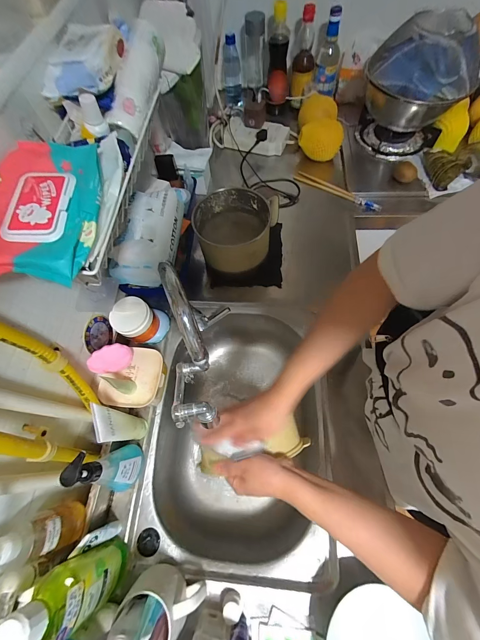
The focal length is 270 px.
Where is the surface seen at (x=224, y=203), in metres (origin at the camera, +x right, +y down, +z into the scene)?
(-0.037, -0.280, 0.652)

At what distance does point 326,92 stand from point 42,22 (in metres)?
0.818

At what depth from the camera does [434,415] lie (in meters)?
0.263

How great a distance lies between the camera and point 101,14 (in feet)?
1.665

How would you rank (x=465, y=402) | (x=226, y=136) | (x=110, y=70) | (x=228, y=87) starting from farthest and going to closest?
(x=228, y=87) > (x=226, y=136) > (x=110, y=70) > (x=465, y=402)

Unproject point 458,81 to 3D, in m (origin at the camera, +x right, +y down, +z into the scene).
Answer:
(0.524, -0.573, 0.653)

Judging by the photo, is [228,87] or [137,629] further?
[228,87]

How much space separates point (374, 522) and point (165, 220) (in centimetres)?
57.2

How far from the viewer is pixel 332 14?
2.410ft

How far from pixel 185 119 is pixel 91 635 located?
1.108 metres

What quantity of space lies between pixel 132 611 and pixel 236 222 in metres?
0.705

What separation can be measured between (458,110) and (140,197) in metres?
0.920

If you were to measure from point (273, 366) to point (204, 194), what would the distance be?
0.544 m

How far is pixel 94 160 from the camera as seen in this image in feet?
1.047

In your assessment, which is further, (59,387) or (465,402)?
(59,387)

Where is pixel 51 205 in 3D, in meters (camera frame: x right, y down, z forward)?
(-0.205, -0.125, 0.296)

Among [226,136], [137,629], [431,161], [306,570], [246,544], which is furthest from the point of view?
[226,136]

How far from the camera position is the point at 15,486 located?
33.4cm

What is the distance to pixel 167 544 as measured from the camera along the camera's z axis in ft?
1.534

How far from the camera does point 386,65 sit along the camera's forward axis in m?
0.688

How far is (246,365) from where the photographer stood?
29.40 inches

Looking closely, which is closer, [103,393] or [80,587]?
[80,587]

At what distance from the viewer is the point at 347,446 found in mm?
553
